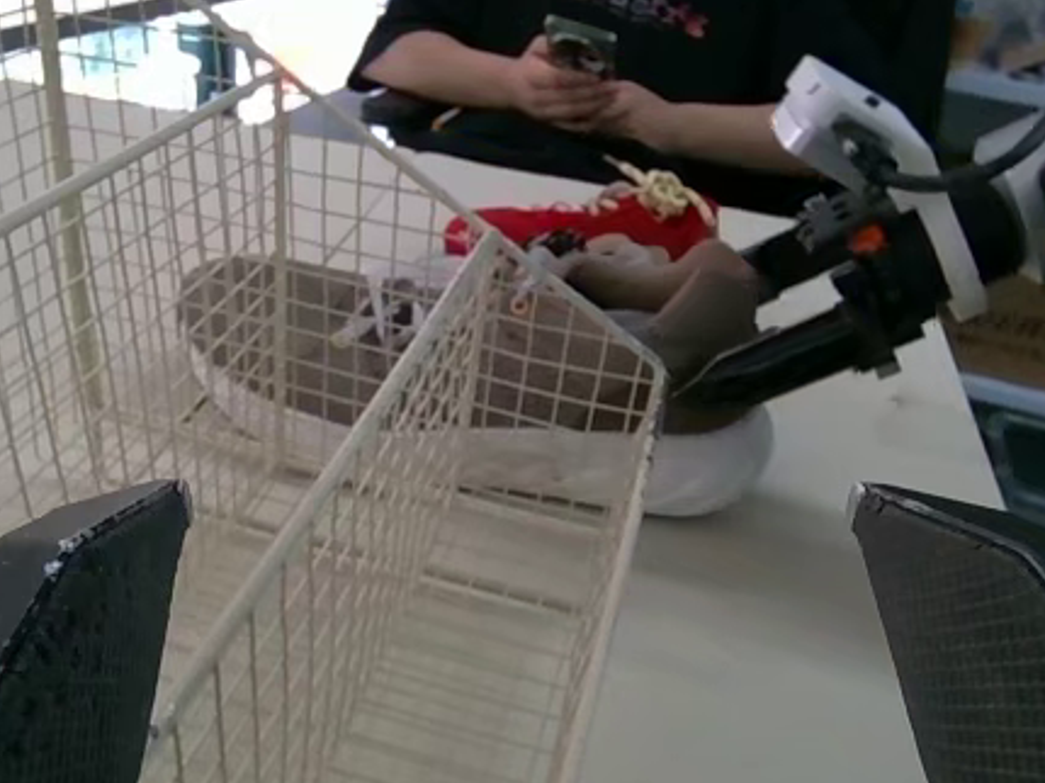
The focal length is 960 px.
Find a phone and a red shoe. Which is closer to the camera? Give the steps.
Phone: pixel (584, 49), depth ≈ 98.4 cm
Red shoe: pixel (654, 210), depth ≈ 56.1 cm
Compare the depths: 56.1 < 98.4
Answer: red shoe
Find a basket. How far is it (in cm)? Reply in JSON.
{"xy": [394, 611], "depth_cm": 34.9}
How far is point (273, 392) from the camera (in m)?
0.401
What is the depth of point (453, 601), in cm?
37.2
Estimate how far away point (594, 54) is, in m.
0.991
